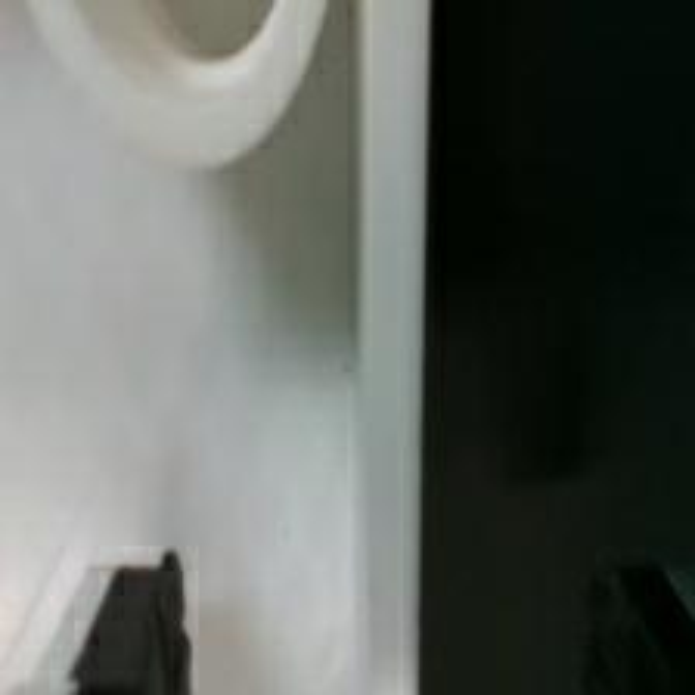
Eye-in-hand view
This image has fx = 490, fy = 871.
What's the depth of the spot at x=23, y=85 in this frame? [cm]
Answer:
9.1
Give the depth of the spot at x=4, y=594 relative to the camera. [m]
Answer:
0.110
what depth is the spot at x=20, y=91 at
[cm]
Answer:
9.2
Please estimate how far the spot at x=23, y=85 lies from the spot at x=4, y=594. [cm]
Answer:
6.4
